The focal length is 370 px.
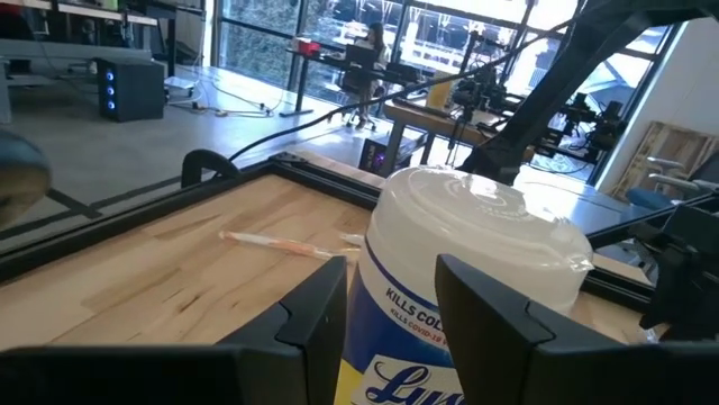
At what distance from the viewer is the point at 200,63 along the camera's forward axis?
4.90 meters

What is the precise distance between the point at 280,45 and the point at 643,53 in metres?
4.05

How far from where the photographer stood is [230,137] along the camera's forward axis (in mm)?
3426

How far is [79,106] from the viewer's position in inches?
128.52

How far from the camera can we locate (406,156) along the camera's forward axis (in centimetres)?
248.8

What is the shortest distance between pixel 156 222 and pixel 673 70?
4.48 meters

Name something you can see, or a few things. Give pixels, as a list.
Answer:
- tub (472, 259)

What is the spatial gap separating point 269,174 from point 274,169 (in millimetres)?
18

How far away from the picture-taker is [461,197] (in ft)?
0.58

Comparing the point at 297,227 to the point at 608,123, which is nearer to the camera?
the point at 297,227

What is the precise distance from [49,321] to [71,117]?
139.20 inches

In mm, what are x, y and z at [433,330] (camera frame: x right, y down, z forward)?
(30, 52, 152)

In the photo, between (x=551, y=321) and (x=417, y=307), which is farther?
(x=417, y=307)

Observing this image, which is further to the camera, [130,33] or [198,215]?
[130,33]

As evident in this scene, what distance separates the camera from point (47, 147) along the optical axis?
2429mm

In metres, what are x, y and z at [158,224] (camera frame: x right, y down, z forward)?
(-0.264, 0.024, 0.470)

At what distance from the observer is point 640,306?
54.6 cm

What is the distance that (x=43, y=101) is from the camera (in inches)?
123.87
